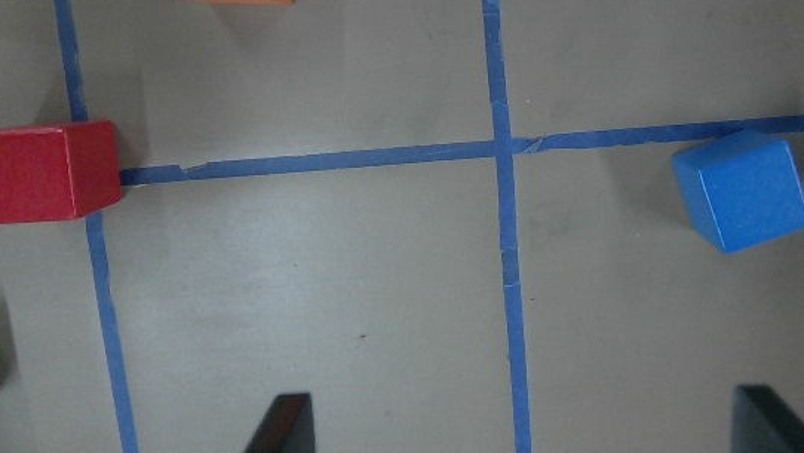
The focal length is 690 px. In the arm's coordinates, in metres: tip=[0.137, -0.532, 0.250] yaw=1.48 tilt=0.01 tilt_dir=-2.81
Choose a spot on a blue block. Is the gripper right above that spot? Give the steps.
Blue block: at (739, 181)
Spot straight below the gripper: (491, 219)
Gap right in the image ≈ 0.128 m
Gap up in the image ≈ 0.027 m
Image right, in the arm's axes = (cos(yaw), sin(yaw)) = (cos(1.48), sin(1.48)) = (0.091, 0.996)
Image up, in the arm's axes = (-sin(yaw), cos(yaw)) = (-0.996, 0.091)
Move = gap right × image right + gap up × image up = 0.128 × (0.091, 0.996) + 0.027 × (-0.996, 0.091) = (-0.015, 0.130) m
New position = tip + move = (0.137, -0.532) + (-0.015, 0.130) = (0.122, -0.402) m
Length of the move = √((-0.015)² + 0.130²) = 0.131 m
Lined up (within 0.02 m)? 0.131 ≥ 0.02, so no
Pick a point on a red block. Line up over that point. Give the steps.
Red block: at (51, 171)
Spot straight below the gripper: (491, 219)
Gap right in the image ≈ -0.228 m
Gap up in the image ≈ 0.040 m
Image right, in the arm's axes = (cos(yaw), sin(yaw)) = (cos(1.48), sin(1.48)) = (0.091, 0.996)
Image up, in the arm's axes = (-sin(yaw), cos(yaw)) = (-0.996, 0.091)
Move = gap right × image right + gap up × image up = -0.228 × (0.091, 0.996) + 0.040 × (-0.996, 0.091) = (-0.061, -0.223) m
New position = tip + move = (0.137, -0.532) + (-0.061, -0.223) = (0.076, -0.755) m
Length of the move = √((-0.061)² + (-0.223)²) = 0.231 m
Lined up already (within 0.02 m)? 0.231 ≥ 0.02, so no
